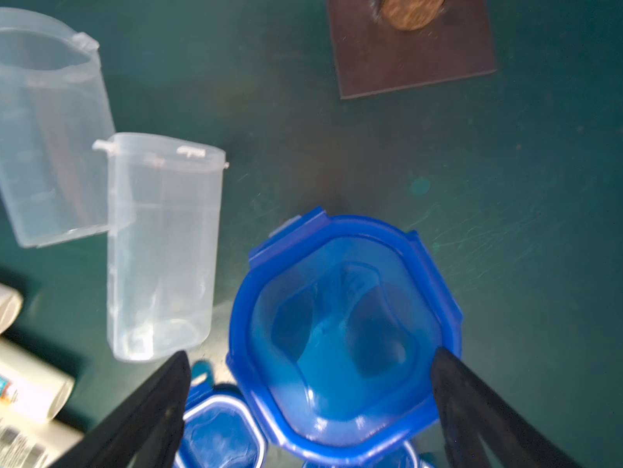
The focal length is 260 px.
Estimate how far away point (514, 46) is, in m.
0.245
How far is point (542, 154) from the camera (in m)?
0.245
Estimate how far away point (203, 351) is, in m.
0.244
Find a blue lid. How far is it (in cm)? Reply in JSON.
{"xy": [349, 392], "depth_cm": 10.0}
